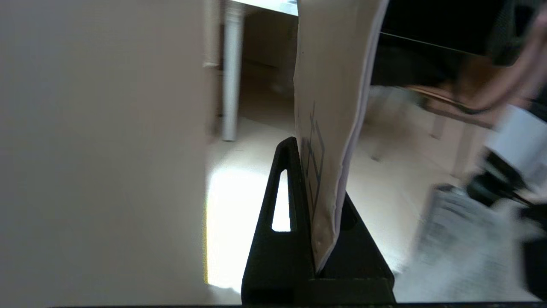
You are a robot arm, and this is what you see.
Question: Can you tell how far the spot at pixel [196, 224] is from the camera?
a: 0.38 meters
b: 0.62 meters
c: 1.00 meters
Answer: b

Question: I'm trying to tell which is farther from the camera, the spot at pixel [199, 96] or the spot at pixel [452, 127].
a: the spot at pixel [199, 96]
b: the spot at pixel [452, 127]
Answer: b

Question: How far is the spot at pixel [199, 96] away from the spot at pixel [452, 127]?
a: 0.97 meters
b: 2.12 meters
Answer: b

Question: Determine whether the spot at pixel [390, 72] is positioned at a distance of less than 0.6 meters from the camera.
a: Yes
b: No
Answer: b

